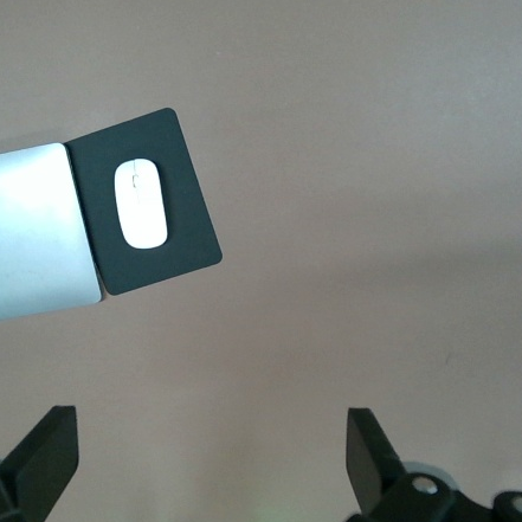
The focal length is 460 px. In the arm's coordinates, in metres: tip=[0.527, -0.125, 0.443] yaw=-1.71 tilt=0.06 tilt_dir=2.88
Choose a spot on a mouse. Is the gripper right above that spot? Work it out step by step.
Mouse: pixel (142, 201)
Spot straight below the gripper: (235, 256)
Gap right in the image: about -0.114 m
Gap up in the image: about 0.075 m
Image right, in the arm's axes = (cos(yaw), sin(yaw)) = (cos(-1.71), sin(-1.71)) = (-0.139, -0.990)
Image up, in the arm's axes = (-sin(yaw), cos(yaw)) = (0.990, -0.139)
Move = gap right * image right + gap up * image up = -0.114 * (-0.139, -0.990) + 0.075 * (0.990, -0.139) = (0.090, 0.102) m
New position = tip + move = (0.527, -0.125) + (0.090, 0.102) = (0.617, -0.023) m
Length of the move = sqrt(0.090^2 + 0.102^2) = 0.136 m
Lined up (within 0.02 m)? 0.136 >= 0.02, so no
